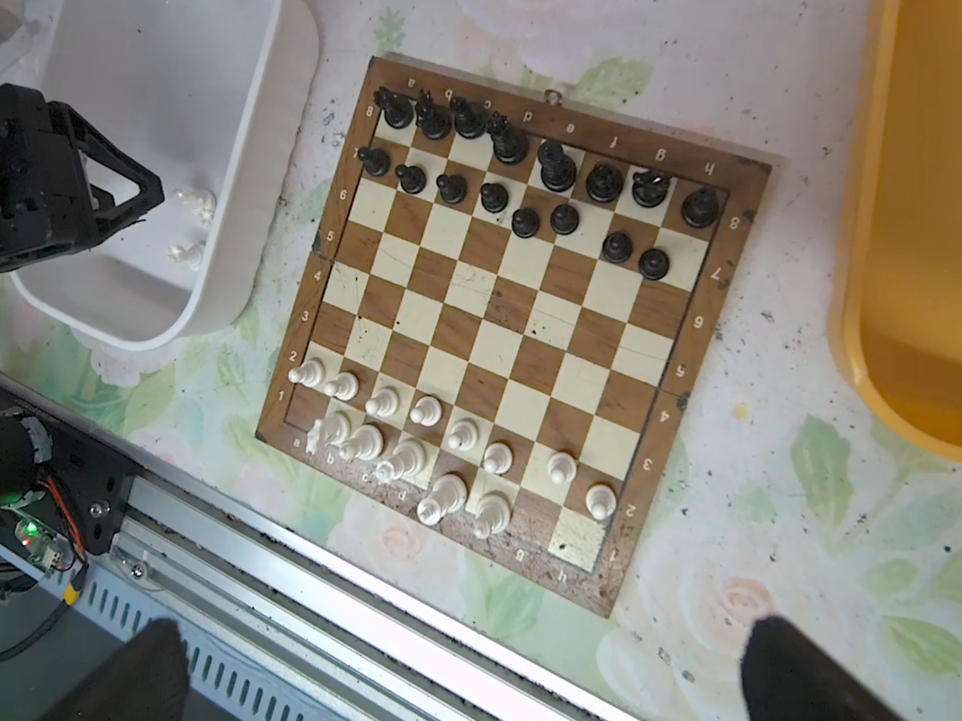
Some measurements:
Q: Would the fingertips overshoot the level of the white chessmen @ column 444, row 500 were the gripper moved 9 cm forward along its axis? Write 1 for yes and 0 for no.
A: 0
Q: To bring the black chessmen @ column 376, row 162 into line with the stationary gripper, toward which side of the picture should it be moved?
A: Right.
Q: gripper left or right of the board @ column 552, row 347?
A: Left.
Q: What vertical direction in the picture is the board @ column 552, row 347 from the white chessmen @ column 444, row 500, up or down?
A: Up.
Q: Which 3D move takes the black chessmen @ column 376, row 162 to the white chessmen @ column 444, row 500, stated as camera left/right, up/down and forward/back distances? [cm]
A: Right 4.2 cm / down 18.4 cm / back 1.7 cm.
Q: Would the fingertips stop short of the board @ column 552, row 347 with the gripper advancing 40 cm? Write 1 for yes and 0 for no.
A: 0
